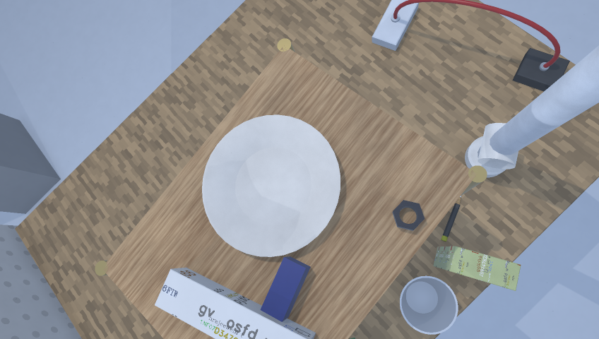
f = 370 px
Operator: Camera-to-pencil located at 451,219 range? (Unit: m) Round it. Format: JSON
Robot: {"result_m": 0.70}
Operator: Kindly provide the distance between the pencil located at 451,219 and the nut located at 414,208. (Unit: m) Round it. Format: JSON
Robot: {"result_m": 0.32}
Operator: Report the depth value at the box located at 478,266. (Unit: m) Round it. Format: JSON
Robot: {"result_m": 0.53}
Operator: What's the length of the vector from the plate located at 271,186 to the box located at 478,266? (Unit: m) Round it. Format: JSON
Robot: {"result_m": 0.32}
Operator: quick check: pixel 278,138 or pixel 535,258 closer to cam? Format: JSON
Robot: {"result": "pixel 278,138"}
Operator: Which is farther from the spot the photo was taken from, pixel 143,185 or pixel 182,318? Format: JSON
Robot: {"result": "pixel 143,185"}
